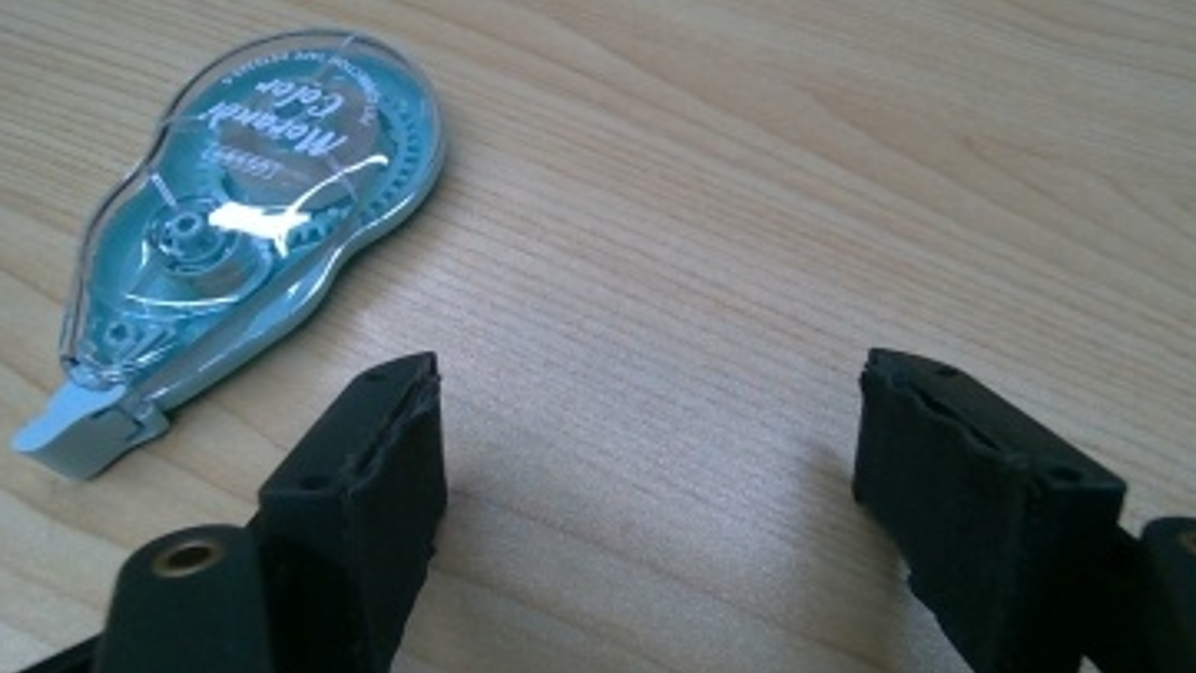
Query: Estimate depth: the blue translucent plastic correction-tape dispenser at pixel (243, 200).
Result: Roughly 12.2 cm.
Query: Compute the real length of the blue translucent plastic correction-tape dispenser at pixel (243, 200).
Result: around 8.3 cm
